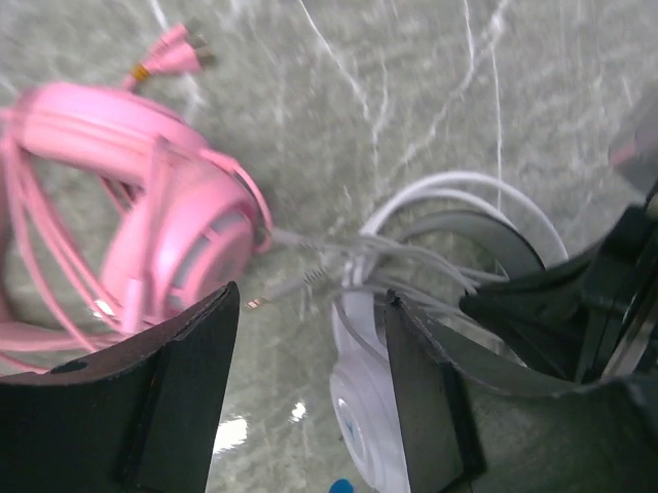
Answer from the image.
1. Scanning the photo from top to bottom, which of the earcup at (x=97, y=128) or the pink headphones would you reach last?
the pink headphones
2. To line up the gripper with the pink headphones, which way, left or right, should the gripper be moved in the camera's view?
left
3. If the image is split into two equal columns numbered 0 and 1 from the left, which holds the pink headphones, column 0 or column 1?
column 0
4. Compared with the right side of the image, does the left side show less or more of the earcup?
more
